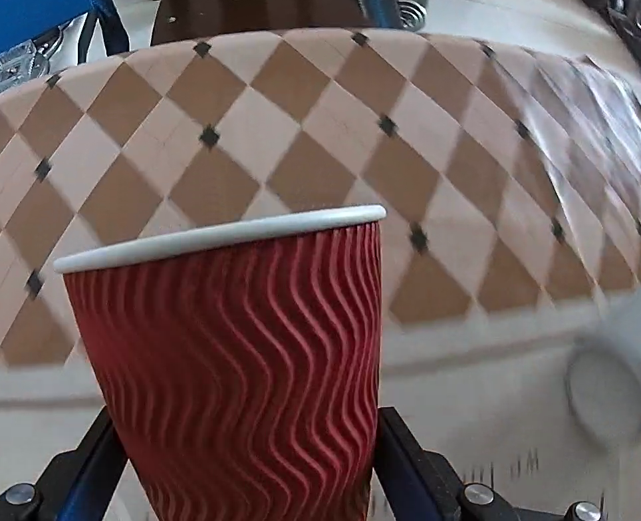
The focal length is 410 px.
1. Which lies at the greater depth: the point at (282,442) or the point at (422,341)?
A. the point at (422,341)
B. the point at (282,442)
A. the point at (422,341)
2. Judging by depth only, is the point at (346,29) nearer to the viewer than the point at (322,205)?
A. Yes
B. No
B. No
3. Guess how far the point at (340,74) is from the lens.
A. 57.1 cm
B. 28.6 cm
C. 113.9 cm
B. 28.6 cm
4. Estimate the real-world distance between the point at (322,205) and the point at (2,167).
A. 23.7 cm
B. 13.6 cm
A. 23.7 cm
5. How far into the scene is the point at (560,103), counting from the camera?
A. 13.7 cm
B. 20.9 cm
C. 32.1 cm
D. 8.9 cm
C. 32.1 cm
